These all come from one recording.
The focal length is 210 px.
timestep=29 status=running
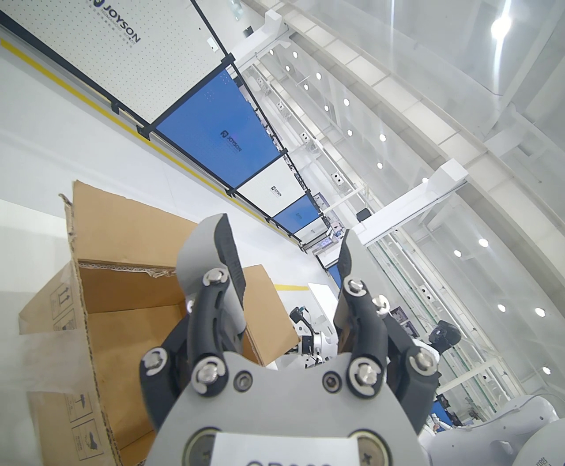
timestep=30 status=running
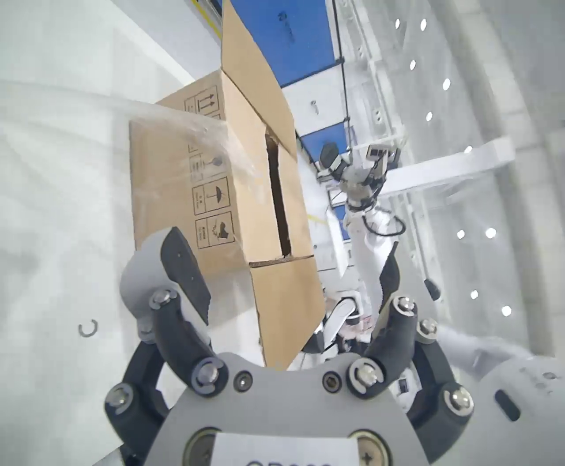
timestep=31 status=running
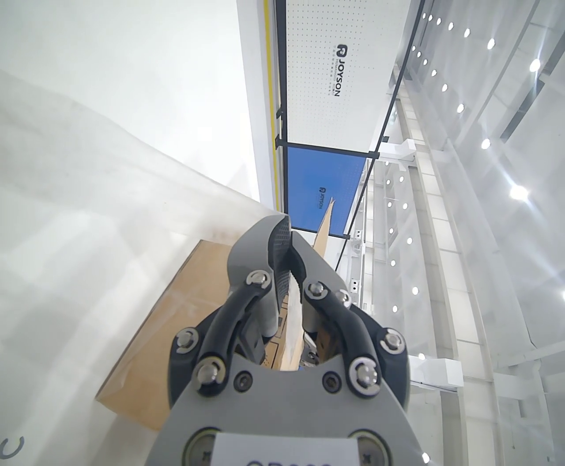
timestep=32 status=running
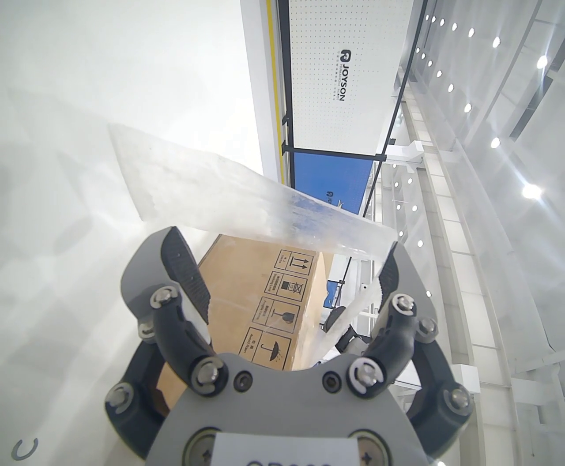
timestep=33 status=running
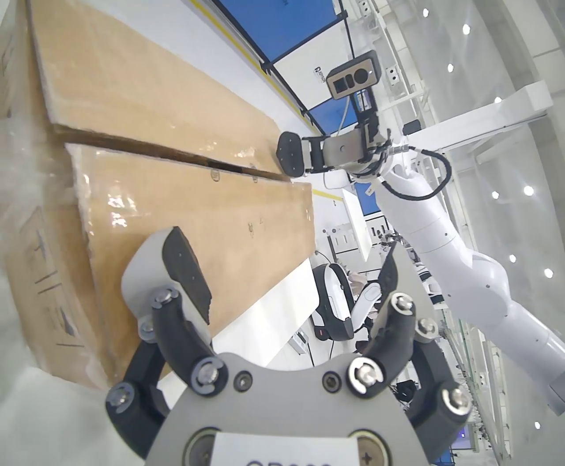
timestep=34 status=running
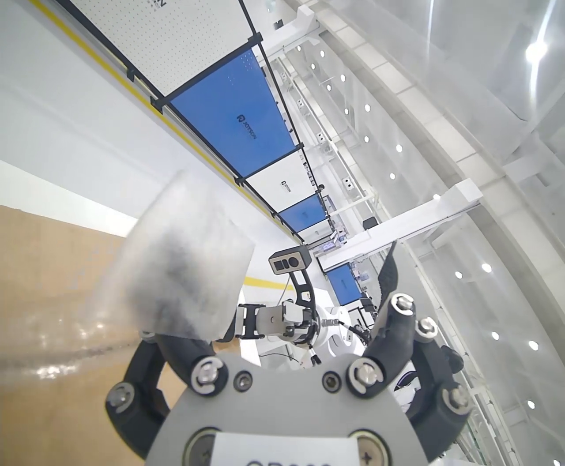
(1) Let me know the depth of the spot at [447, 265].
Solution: Around 20.3 feet
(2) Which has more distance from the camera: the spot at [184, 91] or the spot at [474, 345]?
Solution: The spot at [474, 345]
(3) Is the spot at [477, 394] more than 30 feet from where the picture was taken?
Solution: No
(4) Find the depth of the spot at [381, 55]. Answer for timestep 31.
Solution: Around 5.4 feet
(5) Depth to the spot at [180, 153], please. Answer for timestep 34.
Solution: Around 6.7 feet
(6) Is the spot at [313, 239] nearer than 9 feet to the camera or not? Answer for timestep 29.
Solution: No
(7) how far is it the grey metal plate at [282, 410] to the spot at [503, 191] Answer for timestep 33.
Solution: Around 24.2 feet
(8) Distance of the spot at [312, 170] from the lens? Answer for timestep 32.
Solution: Around 8.6 feet
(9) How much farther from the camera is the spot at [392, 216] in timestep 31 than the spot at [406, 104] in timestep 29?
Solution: 7.7 feet
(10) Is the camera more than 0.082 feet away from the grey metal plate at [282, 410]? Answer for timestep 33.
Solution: Yes
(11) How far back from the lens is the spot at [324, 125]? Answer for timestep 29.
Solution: Around 23.5 feet
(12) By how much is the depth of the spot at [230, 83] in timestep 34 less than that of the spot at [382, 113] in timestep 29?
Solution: 11.4 feet
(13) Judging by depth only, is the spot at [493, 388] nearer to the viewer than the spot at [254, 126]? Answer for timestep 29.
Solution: No
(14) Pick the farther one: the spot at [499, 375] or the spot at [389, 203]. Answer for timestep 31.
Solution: The spot at [389, 203]
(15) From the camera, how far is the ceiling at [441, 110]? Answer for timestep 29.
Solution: Around 14.8 feet
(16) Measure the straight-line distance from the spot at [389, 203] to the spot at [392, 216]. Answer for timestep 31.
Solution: Around 1.6 feet
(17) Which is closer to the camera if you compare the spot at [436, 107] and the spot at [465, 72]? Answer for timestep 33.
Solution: The spot at [465, 72]
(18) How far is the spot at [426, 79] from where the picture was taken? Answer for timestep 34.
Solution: Around 15.2 feet
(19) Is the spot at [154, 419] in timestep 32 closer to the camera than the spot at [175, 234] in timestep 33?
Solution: Yes
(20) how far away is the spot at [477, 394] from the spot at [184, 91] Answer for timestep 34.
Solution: Around 30.4 feet
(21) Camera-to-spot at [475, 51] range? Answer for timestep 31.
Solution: Around 15.0 feet
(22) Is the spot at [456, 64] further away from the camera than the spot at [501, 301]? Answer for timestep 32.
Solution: Yes
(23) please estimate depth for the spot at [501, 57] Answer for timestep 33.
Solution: Around 11.7 feet
